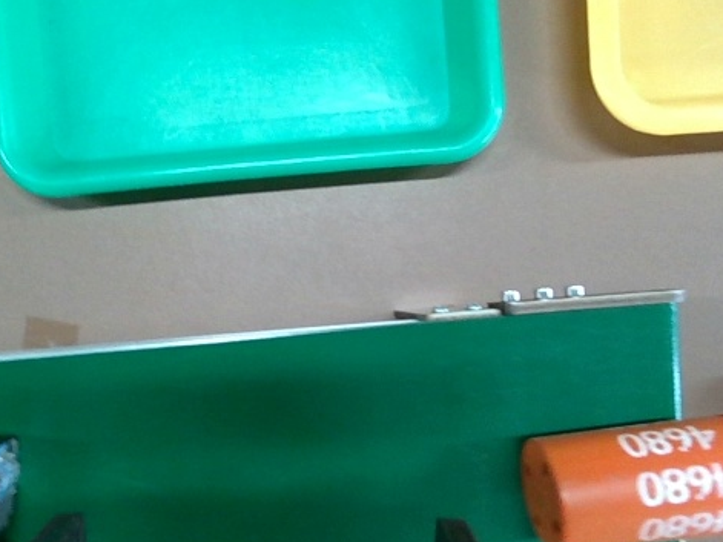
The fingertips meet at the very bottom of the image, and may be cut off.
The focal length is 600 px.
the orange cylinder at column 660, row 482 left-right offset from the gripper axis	148mm right
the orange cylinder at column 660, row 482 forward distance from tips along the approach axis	59mm
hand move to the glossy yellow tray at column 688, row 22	215mm right, 197mm up, 169mm forward
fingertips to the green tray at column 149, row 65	254mm
